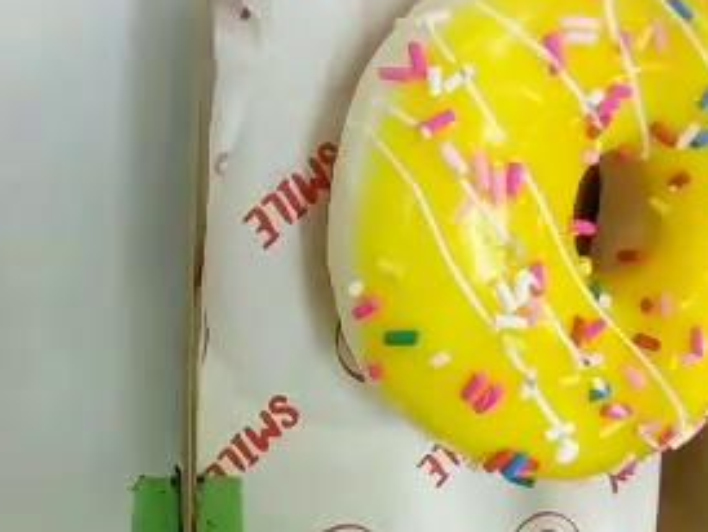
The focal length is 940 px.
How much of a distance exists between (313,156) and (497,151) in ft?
0.108

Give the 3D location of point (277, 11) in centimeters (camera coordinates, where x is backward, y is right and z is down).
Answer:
(-13.5, -1.1, -3.8)

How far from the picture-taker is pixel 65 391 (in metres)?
0.153

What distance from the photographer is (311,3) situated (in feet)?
0.448

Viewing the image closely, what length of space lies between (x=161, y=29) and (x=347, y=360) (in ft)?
0.202

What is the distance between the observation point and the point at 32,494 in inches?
6.12

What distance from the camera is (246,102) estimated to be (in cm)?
13.6

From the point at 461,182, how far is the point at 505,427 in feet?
0.122

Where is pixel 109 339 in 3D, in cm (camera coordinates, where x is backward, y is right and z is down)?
(-15.4, -4.1, 1.3)

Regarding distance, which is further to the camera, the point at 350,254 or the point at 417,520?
the point at 417,520

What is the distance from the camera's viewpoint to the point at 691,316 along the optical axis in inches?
5.48

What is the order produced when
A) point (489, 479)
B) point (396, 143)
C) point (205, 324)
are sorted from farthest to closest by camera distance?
point (489, 479), point (205, 324), point (396, 143)

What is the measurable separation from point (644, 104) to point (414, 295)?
4.5cm

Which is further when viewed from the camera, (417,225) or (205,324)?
(205,324)

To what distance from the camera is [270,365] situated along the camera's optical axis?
0.483 feet

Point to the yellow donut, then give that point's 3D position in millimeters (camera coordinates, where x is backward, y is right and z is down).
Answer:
(564, 207), at (-129, 30, -8)

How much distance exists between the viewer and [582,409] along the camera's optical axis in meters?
0.135

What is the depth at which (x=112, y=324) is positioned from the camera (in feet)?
0.505
